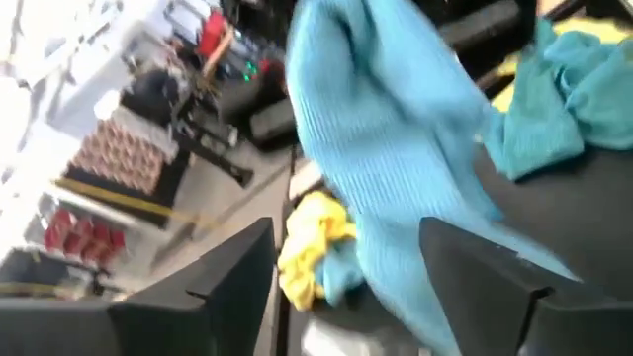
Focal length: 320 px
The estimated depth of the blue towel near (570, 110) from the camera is 382 mm.
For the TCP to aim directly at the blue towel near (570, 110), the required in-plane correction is 292 mm to the right and 5 mm up.
